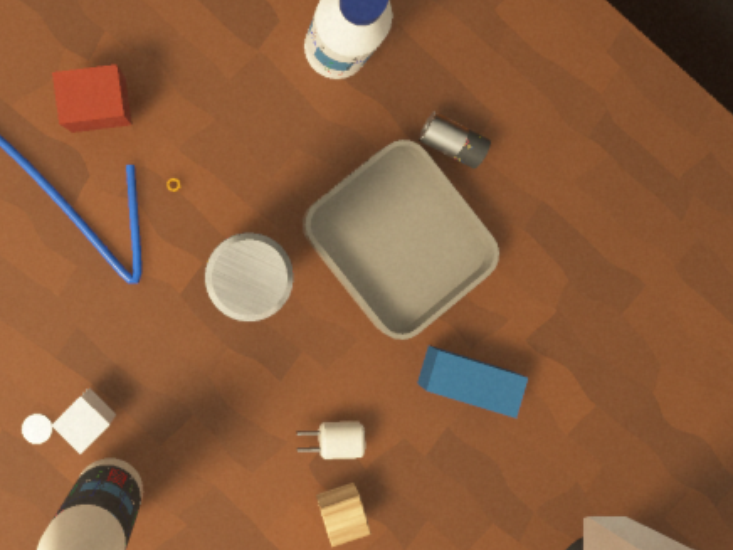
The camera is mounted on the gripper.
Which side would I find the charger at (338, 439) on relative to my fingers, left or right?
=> Right
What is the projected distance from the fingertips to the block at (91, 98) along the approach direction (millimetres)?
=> ~381 mm
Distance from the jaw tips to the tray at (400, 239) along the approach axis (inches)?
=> ~16.9 in
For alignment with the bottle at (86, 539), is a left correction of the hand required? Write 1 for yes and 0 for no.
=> 1
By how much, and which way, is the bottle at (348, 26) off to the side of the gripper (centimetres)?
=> Right: 5.2 cm
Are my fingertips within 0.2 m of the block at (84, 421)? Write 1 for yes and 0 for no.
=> 0
